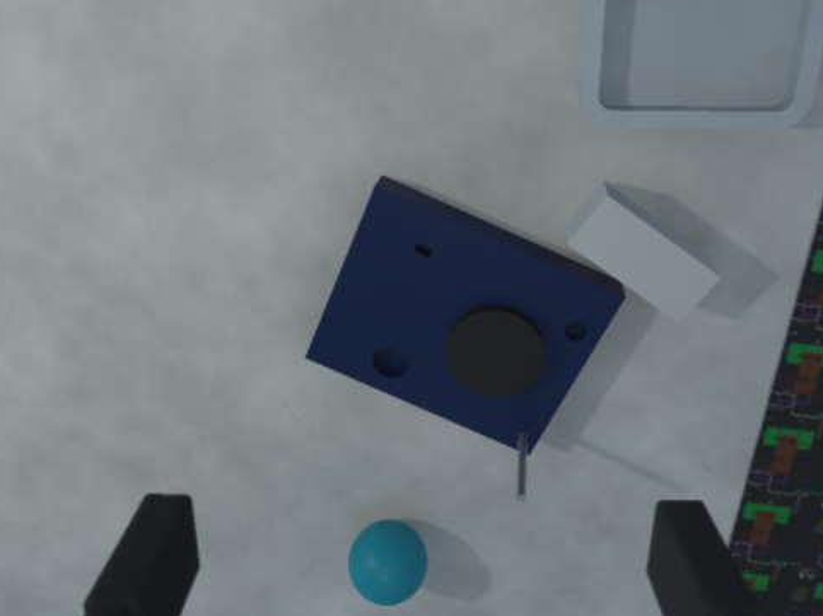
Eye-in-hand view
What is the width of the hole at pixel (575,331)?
10 millimetres
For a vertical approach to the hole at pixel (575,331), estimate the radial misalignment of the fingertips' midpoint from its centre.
64 millimetres
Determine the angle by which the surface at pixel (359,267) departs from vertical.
90 deg
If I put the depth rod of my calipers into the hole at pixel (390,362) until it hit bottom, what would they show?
7 millimetres
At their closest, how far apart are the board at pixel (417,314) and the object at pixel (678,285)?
6 millimetres
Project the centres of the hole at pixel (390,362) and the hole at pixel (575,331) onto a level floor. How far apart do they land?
88 millimetres
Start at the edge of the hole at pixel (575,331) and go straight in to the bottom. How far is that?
5 millimetres
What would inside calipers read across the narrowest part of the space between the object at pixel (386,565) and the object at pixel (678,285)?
180 millimetres
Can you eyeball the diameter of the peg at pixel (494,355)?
45 millimetres
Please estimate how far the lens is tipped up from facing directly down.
28 deg
